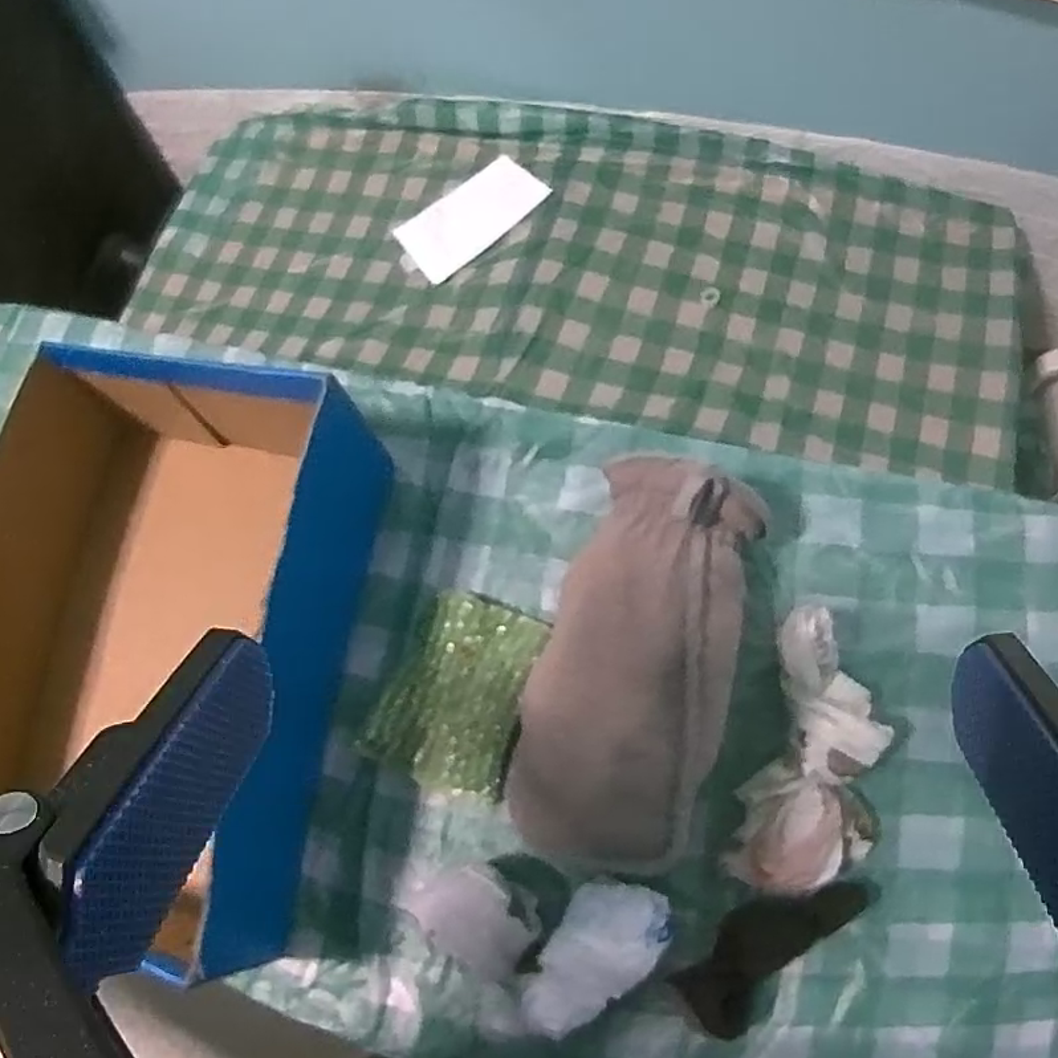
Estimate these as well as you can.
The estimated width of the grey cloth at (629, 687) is 3.6 in.
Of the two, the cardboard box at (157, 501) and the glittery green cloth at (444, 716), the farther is the cardboard box.
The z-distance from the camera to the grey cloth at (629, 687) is 14.7 in.
